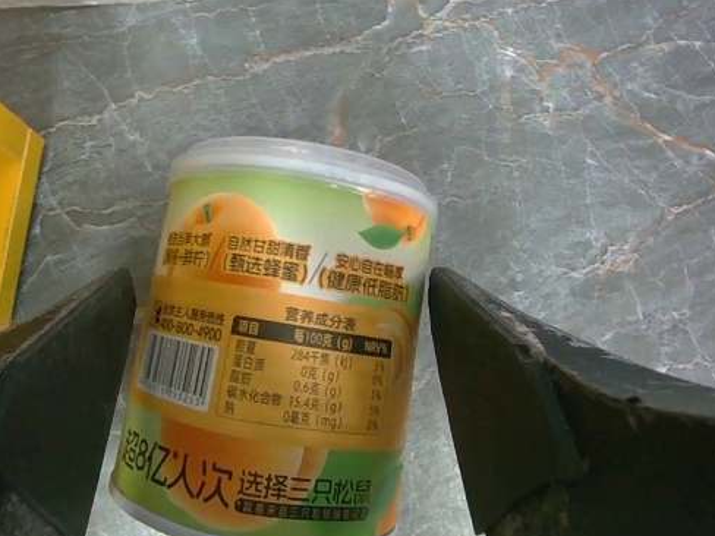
- gap between jaw tips and the pale-lidded can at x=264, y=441? Round it. Reply in plain English.
- roughly 4 cm
